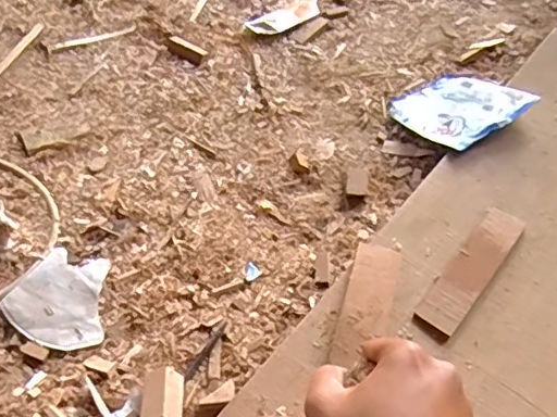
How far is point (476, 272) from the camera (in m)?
0.688
